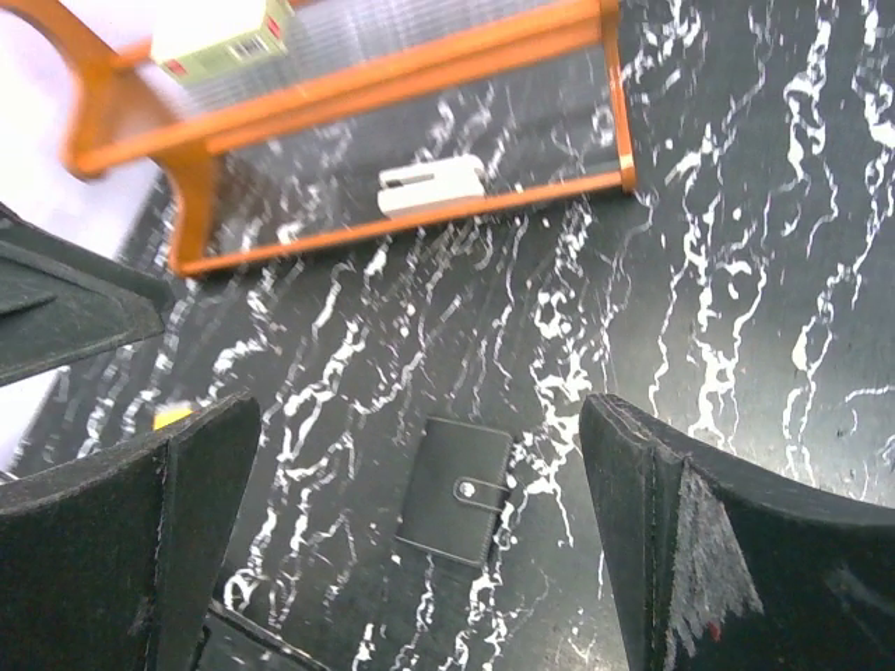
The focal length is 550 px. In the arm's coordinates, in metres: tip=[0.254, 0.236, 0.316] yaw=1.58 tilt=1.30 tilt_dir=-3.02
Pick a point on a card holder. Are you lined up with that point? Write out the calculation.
Card holder: at (455, 496)
Where the gripper would land if it went straight down: (586, 507)
Offset right in the picture ~ -0.097 m
Offset up in the picture ~ 0.011 m
Picture right, in the arm's axes = (cos(yaw), sin(yaw)) = (cos(1.58), sin(1.58)) = (-0.009, 1.000)
Picture up, in the arm's axes = (-sin(yaw), cos(yaw)) = (-1.000, -0.009)
Move = offset right * picture right + offset up * picture up = -0.097 * (-0.009, 1.000) + 0.011 * (-1.000, -0.009) = (-0.010, -0.097) m
New position = tip + move = (0.254, 0.236) + (-0.010, -0.097) = (0.244, 0.139) m
Length of the move = sqrt((-0.010)**2 + (-0.097)**2) = 0.098 m
Lined up (within 0.02 m)? 0.098 >= 0.02, so no
